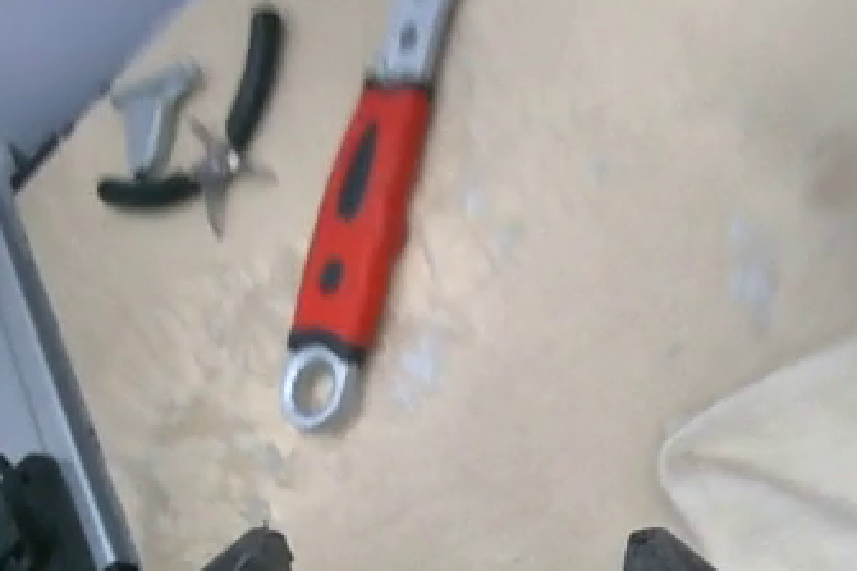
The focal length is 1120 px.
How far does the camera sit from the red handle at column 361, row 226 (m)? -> approximately 0.405 m
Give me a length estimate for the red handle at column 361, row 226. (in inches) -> approximately 3.9 in
